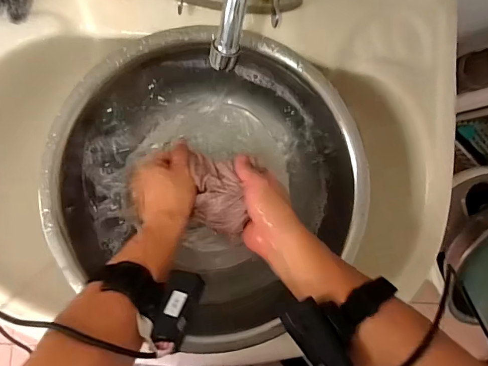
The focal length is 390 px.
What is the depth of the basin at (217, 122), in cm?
51.4
